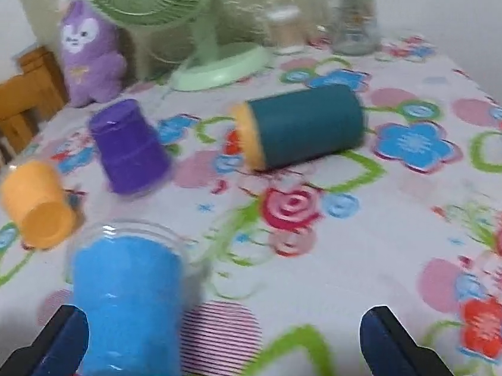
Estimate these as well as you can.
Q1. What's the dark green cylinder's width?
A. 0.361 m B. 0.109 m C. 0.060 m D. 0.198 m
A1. C. 0.060 m

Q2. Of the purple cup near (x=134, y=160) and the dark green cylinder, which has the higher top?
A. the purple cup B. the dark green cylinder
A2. A. the purple cup

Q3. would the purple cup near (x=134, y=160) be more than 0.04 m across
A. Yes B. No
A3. A. Yes

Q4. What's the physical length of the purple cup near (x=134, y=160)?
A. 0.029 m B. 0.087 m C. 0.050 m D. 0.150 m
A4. B. 0.087 m

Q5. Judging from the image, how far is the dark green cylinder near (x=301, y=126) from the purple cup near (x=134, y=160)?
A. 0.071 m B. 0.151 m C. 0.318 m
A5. B. 0.151 m

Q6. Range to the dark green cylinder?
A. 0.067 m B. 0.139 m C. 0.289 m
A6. C. 0.289 m

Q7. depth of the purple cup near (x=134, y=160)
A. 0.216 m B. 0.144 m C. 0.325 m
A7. C. 0.325 m

